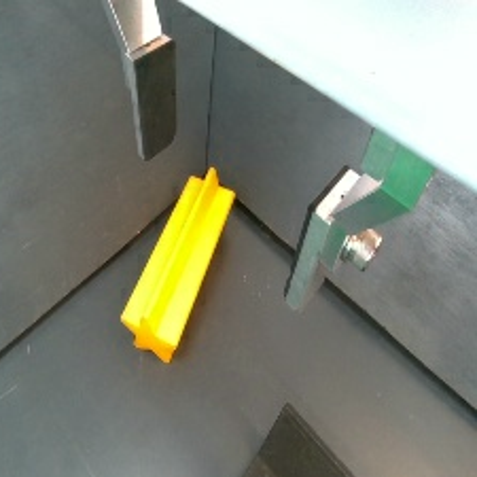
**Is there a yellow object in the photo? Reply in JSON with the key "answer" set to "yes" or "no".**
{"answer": "yes"}

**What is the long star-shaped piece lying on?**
The dark grey floor surface

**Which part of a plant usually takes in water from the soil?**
The roots usually take in water from the soil.

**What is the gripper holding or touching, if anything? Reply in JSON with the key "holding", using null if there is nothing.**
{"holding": null}

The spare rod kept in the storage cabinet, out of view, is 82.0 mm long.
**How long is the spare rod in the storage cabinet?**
The spare rod is 82.0 mm long.

**Looking at the picture, what's the actual width of the star at pixel <174, 270>?**
Around 5.4 cm.

